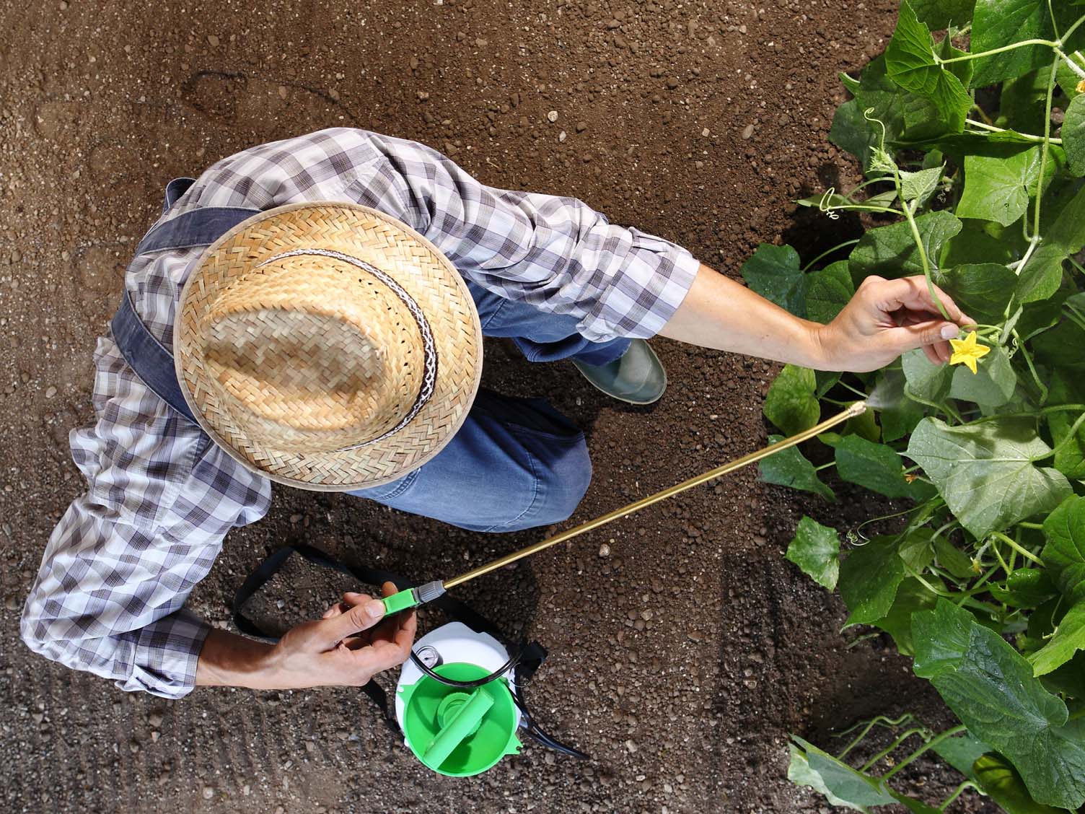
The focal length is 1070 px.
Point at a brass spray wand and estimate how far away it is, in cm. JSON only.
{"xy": [612, 516], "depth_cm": 124.9}
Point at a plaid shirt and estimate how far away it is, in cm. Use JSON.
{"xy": [212, 492], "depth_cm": 110.6}
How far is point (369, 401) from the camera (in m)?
0.923
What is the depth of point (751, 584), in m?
1.552
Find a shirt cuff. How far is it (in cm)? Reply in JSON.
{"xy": [643, 291], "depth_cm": 111.9}
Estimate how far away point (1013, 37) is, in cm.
112.0
